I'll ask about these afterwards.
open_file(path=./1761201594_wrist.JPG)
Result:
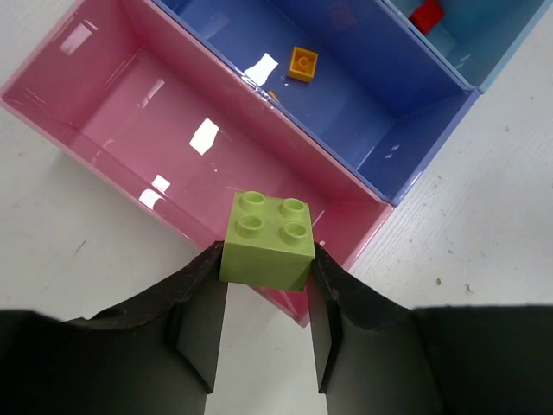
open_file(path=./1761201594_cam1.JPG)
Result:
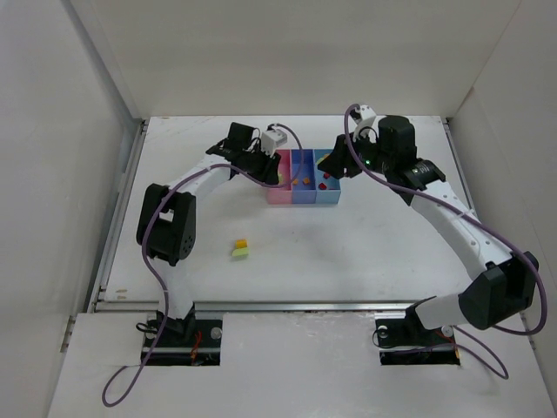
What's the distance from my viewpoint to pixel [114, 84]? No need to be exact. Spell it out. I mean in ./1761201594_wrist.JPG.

two hundred one millimetres

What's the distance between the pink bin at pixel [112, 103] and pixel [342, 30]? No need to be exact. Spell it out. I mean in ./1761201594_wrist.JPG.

one hundred forty-five millimetres

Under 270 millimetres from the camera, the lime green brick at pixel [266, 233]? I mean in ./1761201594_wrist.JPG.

yes

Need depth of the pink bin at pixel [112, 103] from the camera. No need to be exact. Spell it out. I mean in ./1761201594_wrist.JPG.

two hundred five millimetres

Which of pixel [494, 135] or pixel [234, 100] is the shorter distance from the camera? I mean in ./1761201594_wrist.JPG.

pixel [234, 100]

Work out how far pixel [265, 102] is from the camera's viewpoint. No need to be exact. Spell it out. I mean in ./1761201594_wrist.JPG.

one hundred fifty-four millimetres

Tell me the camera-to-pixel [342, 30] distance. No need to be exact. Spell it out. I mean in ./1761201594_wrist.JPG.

one hundred ninety-six millimetres

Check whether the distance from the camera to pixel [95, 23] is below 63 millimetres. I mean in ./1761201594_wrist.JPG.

no

